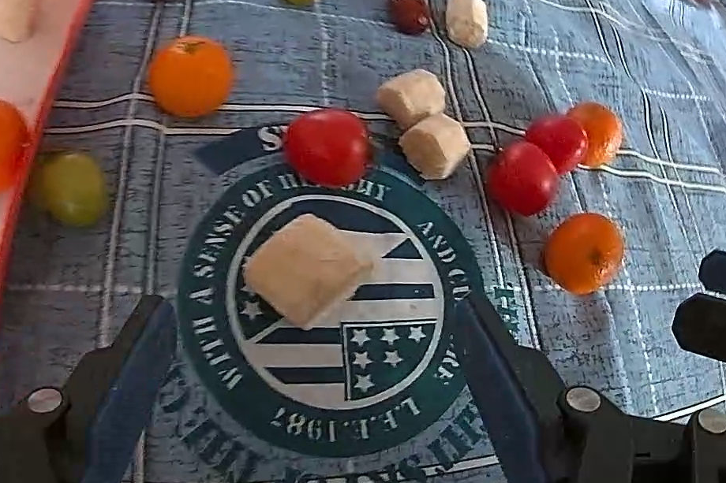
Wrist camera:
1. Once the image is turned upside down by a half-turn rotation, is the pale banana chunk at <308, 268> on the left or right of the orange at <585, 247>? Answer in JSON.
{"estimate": "right"}
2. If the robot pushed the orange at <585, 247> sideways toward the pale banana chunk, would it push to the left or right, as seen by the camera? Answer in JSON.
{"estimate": "left"}
